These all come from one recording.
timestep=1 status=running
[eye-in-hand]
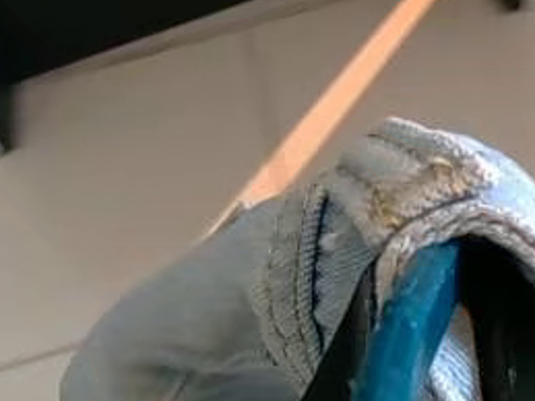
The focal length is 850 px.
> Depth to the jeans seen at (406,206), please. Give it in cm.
8.6 centimetres
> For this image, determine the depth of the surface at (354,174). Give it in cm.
9.9 centimetres
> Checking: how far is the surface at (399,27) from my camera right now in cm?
116.3 centimetres
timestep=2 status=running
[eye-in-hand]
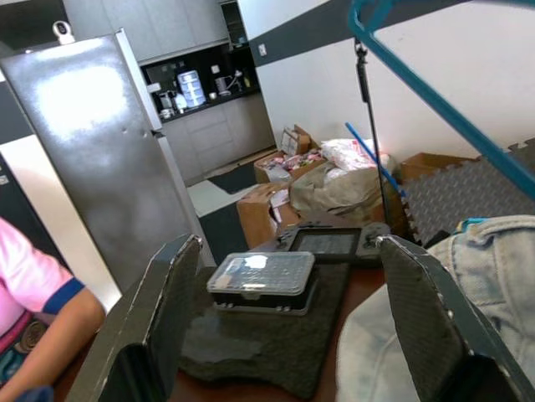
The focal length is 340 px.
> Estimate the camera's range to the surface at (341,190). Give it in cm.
160.8 centimetres
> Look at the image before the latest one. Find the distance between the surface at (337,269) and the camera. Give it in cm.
10.4 centimetres
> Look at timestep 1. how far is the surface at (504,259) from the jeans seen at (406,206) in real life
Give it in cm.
1.2 centimetres
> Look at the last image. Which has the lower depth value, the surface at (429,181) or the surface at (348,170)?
The surface at (429,181)
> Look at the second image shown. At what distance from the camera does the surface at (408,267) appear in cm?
9.2 centimetres
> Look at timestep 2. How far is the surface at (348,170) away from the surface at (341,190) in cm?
11.7 centimetres
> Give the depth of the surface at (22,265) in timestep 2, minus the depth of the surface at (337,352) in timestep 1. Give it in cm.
54.0 centimetres
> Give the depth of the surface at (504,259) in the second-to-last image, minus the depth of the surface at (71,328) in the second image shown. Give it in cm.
-46.8 centimetres
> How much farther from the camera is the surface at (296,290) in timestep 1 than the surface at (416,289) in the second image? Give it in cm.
2.6 centimetres
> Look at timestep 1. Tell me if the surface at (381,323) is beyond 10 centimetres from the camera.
No
